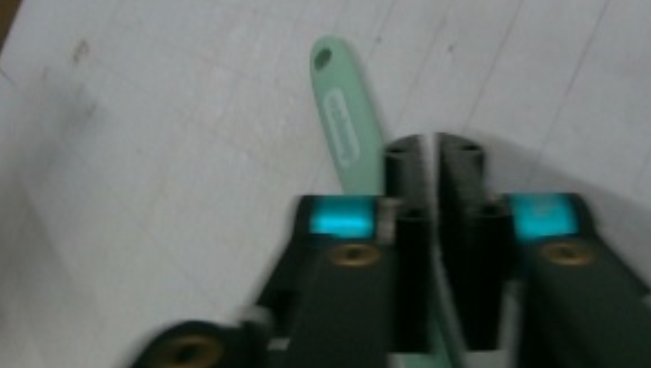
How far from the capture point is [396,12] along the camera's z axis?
13.4 centimetres

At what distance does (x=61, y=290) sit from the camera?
24.3 centimetres

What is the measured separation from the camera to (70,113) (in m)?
0.29

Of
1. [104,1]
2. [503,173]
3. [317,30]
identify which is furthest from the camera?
[104,1]

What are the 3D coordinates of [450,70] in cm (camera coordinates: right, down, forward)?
(3.1, -2.8, 11.8)

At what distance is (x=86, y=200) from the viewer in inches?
9.73

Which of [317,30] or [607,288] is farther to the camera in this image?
[317,30]

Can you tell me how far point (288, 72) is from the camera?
161 mm

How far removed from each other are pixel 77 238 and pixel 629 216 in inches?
9.25

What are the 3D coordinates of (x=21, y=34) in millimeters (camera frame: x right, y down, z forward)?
(-239, -119, 408)

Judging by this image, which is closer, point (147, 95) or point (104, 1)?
point (147, 95)

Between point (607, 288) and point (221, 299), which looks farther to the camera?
point (221, 299)

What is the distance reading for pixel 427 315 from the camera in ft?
0.25

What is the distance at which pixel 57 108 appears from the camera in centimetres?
30.7

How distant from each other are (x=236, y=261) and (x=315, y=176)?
40mm

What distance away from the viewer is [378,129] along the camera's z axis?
129 millimetres

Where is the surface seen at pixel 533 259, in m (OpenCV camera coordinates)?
(0.027, 0.010, 0.062)

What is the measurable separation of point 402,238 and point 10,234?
0.31 meters

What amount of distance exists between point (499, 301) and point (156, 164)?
0.17 meters

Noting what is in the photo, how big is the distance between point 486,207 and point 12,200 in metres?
0.33

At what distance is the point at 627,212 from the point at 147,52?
0.725ft

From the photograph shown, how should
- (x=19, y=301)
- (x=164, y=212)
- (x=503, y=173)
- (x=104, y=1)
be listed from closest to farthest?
(x=503, y=173)
(x=164, y=212)
(x=19, y=301)
(x=104, y=1)

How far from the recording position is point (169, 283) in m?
0.18
